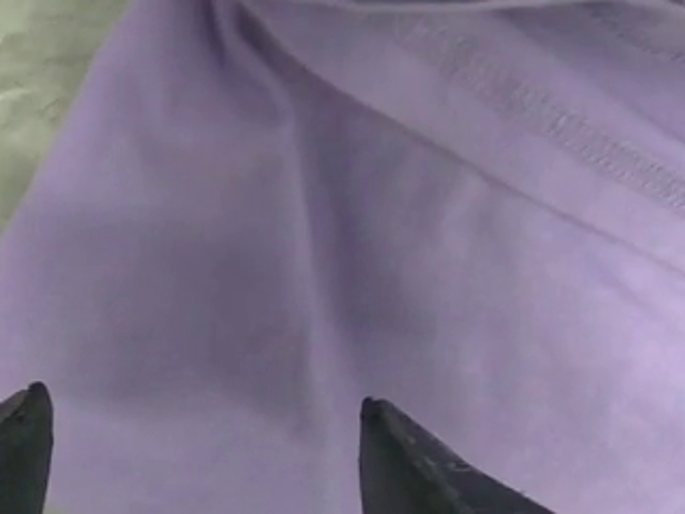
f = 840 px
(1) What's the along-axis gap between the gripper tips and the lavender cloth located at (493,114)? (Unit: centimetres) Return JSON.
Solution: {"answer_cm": 6.8}
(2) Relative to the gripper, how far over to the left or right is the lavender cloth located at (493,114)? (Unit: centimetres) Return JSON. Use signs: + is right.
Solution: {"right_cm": 6.0}
